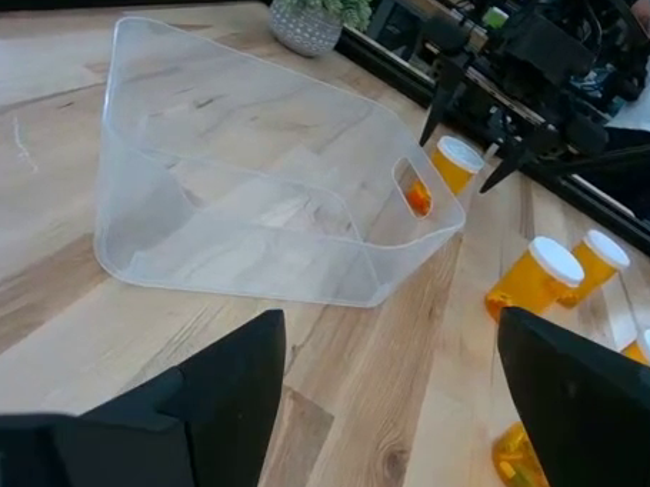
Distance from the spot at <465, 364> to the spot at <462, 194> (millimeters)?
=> 257mm
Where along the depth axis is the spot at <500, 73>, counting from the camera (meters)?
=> 0.40m
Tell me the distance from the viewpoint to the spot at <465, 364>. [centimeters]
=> 30cm
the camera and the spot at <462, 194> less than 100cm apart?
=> Yes
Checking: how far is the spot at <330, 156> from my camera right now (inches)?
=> 16in
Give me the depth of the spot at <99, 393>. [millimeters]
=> 191mm
